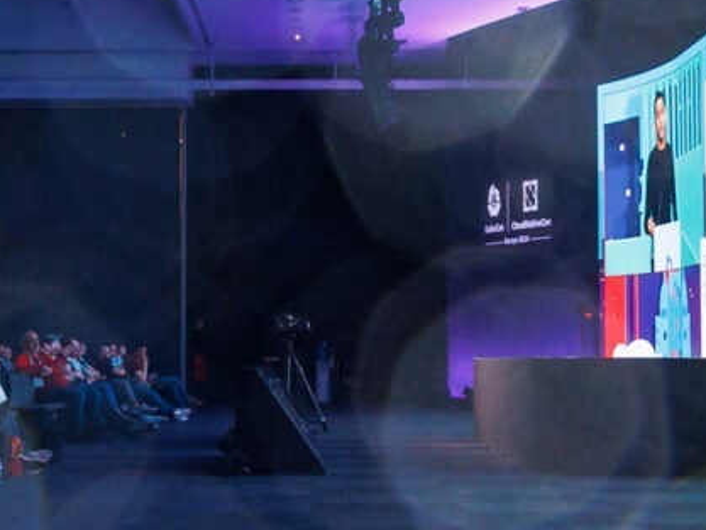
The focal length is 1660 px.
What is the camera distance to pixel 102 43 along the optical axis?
17.8m

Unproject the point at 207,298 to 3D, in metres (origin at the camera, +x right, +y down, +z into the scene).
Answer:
(-1.68, 0.39, 19.10)

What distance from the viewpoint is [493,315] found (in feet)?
62.4

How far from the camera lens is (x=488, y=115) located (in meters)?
18.7

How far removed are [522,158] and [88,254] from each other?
497cm

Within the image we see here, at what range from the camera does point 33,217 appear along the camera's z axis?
60.7 feet

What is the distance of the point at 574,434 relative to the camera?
31.6 ft

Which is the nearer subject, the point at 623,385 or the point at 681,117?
the point at 623,385

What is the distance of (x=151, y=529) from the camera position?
6588mm

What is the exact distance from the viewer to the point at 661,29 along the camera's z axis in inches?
615

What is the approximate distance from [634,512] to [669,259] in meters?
7.29

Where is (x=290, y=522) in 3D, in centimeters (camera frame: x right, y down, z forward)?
(-26, 105, 677)

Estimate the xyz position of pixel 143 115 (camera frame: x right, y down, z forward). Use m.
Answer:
(-2.38, -1.68, 18.68)

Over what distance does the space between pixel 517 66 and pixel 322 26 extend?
8.40 feet

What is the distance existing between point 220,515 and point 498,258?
12.1m

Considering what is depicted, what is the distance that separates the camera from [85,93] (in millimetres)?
18216

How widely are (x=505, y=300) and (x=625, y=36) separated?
12.3 feet

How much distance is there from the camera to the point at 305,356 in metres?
18.9

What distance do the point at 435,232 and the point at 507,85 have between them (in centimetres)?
199
